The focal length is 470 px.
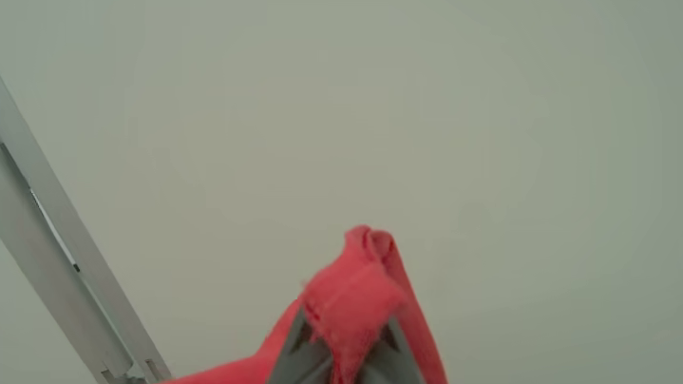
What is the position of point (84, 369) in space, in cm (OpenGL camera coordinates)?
(-26.6, -18.2, -45.6)

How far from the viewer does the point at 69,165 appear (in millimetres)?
409

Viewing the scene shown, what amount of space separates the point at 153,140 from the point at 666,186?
1.547 ft

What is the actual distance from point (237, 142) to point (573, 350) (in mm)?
402

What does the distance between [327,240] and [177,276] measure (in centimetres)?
14.7

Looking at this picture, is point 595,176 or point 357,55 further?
point 595,176

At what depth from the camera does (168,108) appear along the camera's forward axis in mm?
404

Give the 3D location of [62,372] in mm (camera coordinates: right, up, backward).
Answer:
(-290, -186, -456)

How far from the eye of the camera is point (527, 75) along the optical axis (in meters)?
0.416

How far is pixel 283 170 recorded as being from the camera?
1.376ft

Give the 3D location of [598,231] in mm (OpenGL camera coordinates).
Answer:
(247, -39, -454)

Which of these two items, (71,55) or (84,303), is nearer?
(71,55)

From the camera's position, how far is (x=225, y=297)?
44.4 cm

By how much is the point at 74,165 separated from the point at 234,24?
186 millimetres

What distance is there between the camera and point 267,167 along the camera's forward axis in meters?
0.418

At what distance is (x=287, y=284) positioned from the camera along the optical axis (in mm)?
445

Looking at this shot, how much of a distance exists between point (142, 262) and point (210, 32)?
0.215m

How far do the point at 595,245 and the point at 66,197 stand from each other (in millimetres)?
497

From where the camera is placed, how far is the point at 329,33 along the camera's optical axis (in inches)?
15.77

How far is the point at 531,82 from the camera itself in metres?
0.417

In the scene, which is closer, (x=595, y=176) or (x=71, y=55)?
(x=71, y=55)
